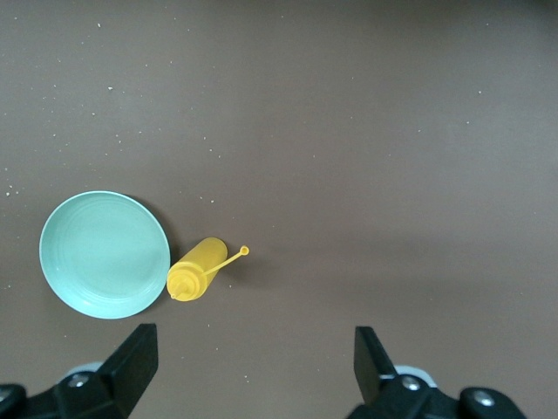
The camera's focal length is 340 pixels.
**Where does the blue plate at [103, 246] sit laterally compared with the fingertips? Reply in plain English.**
Measured sideways from the fingers, the position of the blue plate is 0.264 m to the left.

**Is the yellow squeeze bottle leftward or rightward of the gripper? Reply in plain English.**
For alignment with the yellow squeeze bottle, the direction of travel is left.

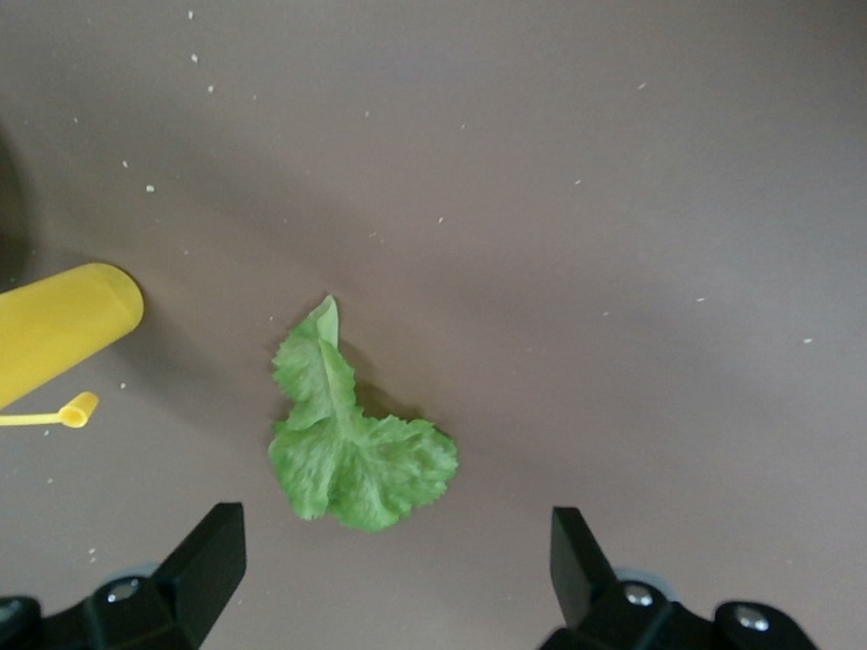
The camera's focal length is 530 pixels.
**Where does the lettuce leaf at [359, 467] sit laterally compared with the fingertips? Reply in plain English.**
Measured sideways from the fingers, the position of the lettuce leaf is 0.040 m to the left.

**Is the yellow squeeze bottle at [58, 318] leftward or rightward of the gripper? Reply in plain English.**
For alignment with the yellow squeeze bottle at [58, 318], the direction of travel is left.

